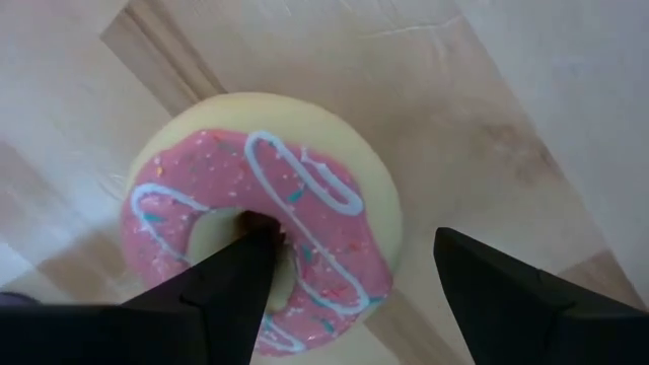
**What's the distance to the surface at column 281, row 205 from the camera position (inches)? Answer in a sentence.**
In this image, the depth of the surface at column 281, row 205 is roughly 3.2 inches.

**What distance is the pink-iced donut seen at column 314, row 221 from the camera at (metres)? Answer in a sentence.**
In camera coordinates, the pink-iced donut seen at column 314, row 221 has a depth of 0.084 metres.

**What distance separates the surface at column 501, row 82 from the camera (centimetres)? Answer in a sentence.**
From the lens, the surface at column 501, row 82 is about 9.2 centimetres away.

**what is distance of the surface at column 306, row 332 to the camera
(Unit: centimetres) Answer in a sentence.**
The surface at column 306, row 332 lies at roughly 9.7 centimetres from the camera.

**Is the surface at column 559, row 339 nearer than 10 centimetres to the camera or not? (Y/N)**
Y

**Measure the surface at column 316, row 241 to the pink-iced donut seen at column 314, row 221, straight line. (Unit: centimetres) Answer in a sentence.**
The 3D distance between the surface at column 316, row 241 and the pink-iced donut seen at column 314, row 221 comes to 0.6 centimetres.

